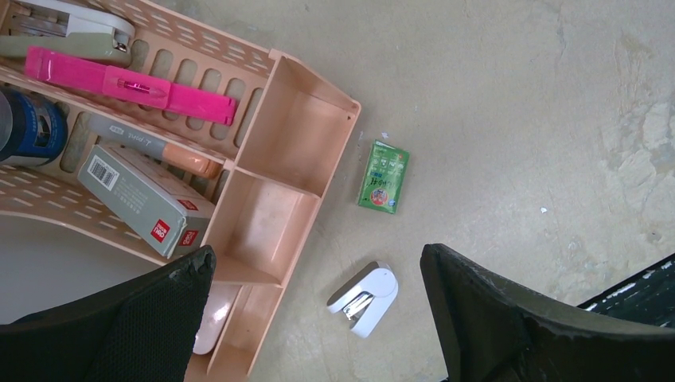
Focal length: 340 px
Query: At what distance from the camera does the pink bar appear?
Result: 11.0 inches.
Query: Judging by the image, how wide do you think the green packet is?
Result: 1.3 inches.
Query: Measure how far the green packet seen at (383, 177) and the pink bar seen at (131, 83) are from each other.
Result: 8.8 inches.
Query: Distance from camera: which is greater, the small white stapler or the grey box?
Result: The small white stapler.
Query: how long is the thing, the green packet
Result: 2.2 inches.
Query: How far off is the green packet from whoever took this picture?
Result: 11.7 inches.
